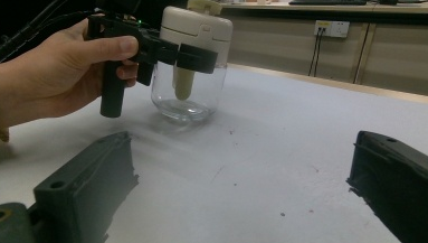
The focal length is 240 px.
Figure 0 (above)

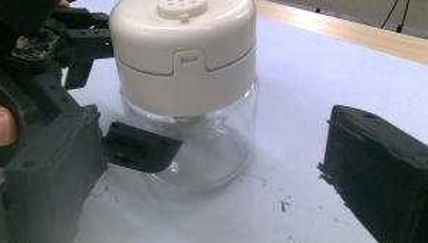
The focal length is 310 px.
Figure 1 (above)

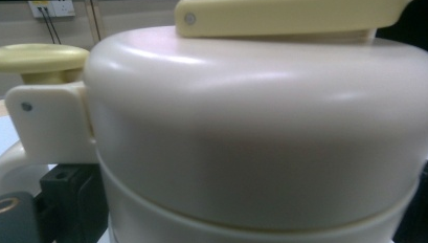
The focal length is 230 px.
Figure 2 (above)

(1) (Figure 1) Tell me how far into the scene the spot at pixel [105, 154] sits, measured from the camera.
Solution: ~15.0 cm
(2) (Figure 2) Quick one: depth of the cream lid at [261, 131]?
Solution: ~4.3 cm
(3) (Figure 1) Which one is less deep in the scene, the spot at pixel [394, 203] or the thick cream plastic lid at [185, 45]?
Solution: the spot at pixel [394, 203]
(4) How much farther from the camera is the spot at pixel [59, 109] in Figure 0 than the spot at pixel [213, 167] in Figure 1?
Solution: 5.3 cm
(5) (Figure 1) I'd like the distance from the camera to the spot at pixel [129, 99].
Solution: ~16.6 cm
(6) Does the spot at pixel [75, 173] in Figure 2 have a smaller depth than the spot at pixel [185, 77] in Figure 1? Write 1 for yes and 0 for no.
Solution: 1
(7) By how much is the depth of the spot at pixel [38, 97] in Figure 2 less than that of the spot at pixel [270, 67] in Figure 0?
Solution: 152.9 cm
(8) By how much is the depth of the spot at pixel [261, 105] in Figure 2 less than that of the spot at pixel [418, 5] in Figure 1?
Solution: 117.6 cm
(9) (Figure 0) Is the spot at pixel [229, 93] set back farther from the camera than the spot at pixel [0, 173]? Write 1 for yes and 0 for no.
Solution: 1
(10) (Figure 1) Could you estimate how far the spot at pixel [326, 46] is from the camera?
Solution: ~34.7 cm
